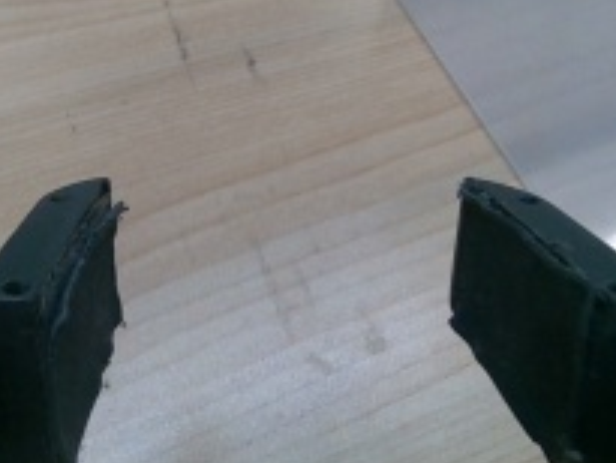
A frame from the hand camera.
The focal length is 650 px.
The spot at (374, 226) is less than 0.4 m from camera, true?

yes

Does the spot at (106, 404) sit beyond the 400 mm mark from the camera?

no

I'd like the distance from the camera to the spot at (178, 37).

Estimated at 22.0 cm.

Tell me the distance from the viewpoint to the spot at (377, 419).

Around 17.1 cm.

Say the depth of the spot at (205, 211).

Its depth is about 19.2 cm.

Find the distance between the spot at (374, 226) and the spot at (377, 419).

Estimated: 5.4 cm.

